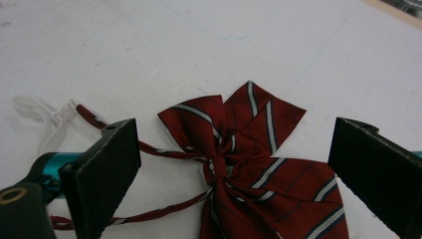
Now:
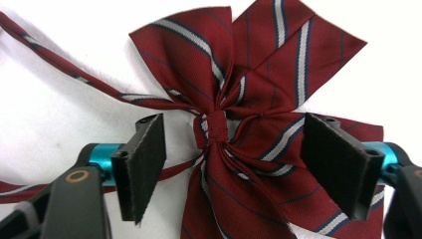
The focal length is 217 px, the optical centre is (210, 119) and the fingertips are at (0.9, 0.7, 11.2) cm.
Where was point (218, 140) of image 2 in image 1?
[221, 176]
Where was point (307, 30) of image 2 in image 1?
[270, 105]
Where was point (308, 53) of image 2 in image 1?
[273, 119]
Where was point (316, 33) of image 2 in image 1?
[276, 107]
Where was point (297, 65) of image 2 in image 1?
[267, 127]
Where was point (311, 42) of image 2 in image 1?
[273, 112]
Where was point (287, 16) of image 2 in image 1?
[256, 98]
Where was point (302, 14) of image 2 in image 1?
[265, 97]
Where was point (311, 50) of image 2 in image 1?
[274, 117]
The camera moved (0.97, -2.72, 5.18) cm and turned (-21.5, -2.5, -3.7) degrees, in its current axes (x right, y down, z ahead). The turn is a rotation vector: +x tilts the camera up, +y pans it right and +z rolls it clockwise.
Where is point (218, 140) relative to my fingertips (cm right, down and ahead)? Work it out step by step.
Match in image 1: (221, 176)
Lens distortion: small
Without the rotation = (221, 176) rotated by (21.5, 2.5, 3.7) degrees = (229, 94)
Disparity in y = 94 - 140 = -46 px
Pixels from centre = 94 - 119 = -25 px
Depth = (focal length · move down - pixels from centre · move ahead) / disparity = (217 · (-2.72) - (-25) · 5.18) / (-46) = (-590.24 - (-129.5)) / (-46) = -460.74 / (-46) = 10.0 cm
Right of the camera = (x - centre x) · depth / focal length = (218 - 210) · 10.0 / 217 = 0.4 cm
Down from the camera = (y - centre y) · depth / focal length = (140 - 119) · 10.0 / 217 = 1.0 cm
From the fingertips = (right, down, depth) - fingertips = (0.4, 1.0, 10.0) - (0.9, 0.7, 11.2) = (-0.5, 0.3, -1.2) cm
If I closed now, would that point be between the fingertips? yes
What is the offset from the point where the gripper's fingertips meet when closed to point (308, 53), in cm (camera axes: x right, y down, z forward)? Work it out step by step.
Match in image 1: (273, 119)
Lens distortion: small
Without the rotation = (273, 119) rotated by (21.5, 2.5, 3.7) degrees = (291, 38)
Disparity in x = 291 - 308 = -17 px
Pixels from centre = 291 - 210 = 81 px
Depth = (focal length · move right - pixels from centre · move ahead) / disparity = (217 · 0.97 - 81 · 5.18) / (-17) = (210.49 - 419.58) / (-17) = -209.09 / (-17) = 12.3 cm
Right of the camera = (x - centre x) · depth / focal length = (308 - 210) · 12.3 / 217 = 5.6 cm
Down from the camera = (y - centre y) · depth / focal length = (53 - 119) · 12.3 / 217 = -3.7 cm
From the fingertips = (right, down, depth) - fingertips = (5.6, -3.7, 12.3) - (0.9, 0.7, 11.2) = (4.7, -4.4, 1.1) cm
If I closed now, would that point be between the fingertips? no
